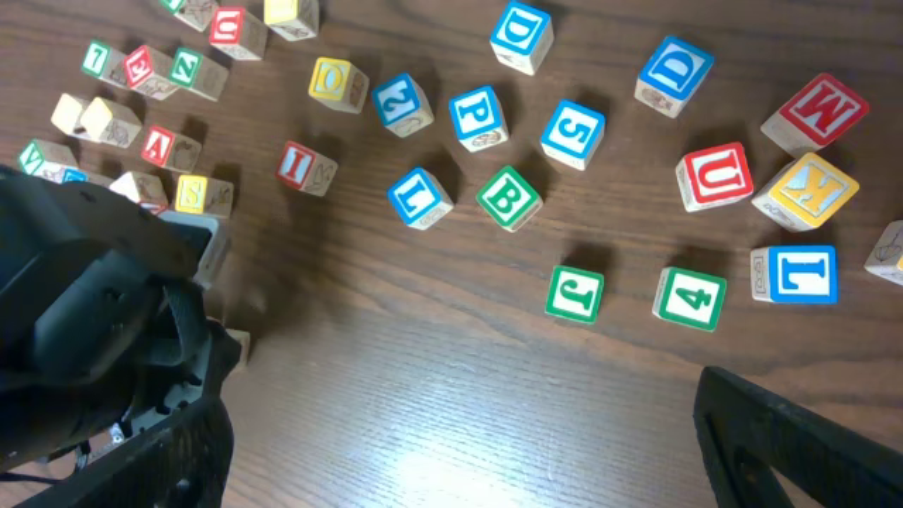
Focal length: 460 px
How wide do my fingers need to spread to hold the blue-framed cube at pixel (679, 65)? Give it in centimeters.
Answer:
3.2 centimeters
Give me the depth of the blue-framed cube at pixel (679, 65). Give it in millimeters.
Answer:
263 millimeters
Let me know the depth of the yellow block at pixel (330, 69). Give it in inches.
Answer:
13.2 inches
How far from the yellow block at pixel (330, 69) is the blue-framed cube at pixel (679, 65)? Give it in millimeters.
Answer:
232 millimeters
